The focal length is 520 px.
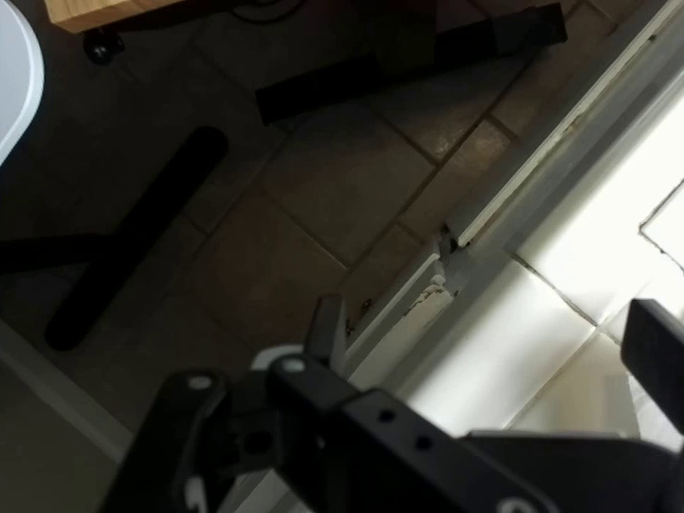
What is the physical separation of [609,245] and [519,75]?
0.944 metres

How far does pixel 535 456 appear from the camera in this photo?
89 millimetres

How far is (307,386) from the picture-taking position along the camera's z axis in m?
0.108

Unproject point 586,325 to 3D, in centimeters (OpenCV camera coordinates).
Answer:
(14.0, 3.9, 28.9)

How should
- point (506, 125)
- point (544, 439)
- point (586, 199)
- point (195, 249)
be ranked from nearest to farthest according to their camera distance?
point (544, 439) < point (586, 199) < point (506, 125) < point (195, 249)

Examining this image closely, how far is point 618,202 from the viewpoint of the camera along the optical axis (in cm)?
29.3

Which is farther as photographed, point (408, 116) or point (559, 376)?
point (408, 116)

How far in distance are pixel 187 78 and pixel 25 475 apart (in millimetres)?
921

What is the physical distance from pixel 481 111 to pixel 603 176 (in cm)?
90.8

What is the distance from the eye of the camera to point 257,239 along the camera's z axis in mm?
1275

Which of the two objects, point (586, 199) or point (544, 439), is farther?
point (586, 199)

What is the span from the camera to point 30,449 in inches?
46.33

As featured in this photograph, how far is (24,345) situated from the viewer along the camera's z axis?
1401mm

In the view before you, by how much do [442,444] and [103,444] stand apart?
1.413 m

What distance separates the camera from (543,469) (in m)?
0.085

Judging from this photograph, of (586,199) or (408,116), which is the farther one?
(408,116)

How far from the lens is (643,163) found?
0.955 feet

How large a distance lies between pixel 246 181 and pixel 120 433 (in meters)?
0.715

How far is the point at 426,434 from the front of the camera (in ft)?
0.283

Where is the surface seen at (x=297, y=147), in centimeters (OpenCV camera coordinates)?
(-10.2, -25.5, 123.4)

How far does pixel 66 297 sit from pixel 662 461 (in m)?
1.499

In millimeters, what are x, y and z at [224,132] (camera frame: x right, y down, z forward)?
(-274, -293, 1261)

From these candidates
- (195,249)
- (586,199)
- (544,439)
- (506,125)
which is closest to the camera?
(544,439)
